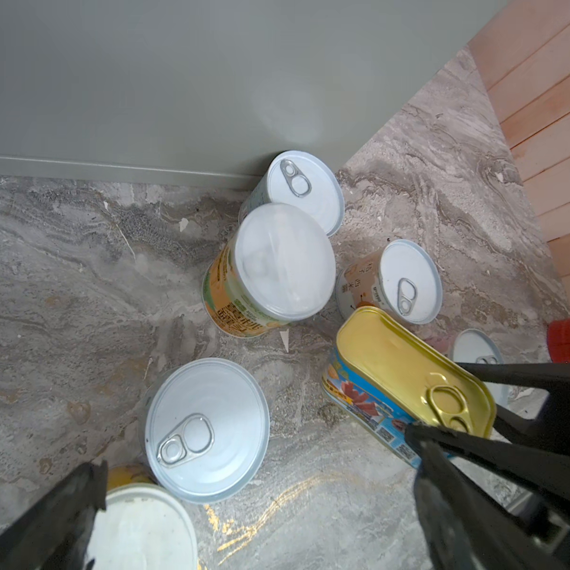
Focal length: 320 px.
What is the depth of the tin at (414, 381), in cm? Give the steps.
Actual span: about 6.6 cm
Edges: (376, 436), (436, 351)
Apparent span = sqrt((436 - 376)^2 + (436 - 351)^2) = 104 px
Distance = focal length * actual span / apparent span = 320 * 6.6 / 104 = 20.3 cm
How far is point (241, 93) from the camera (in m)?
0.205
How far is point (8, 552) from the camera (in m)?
0.066
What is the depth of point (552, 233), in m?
0.600
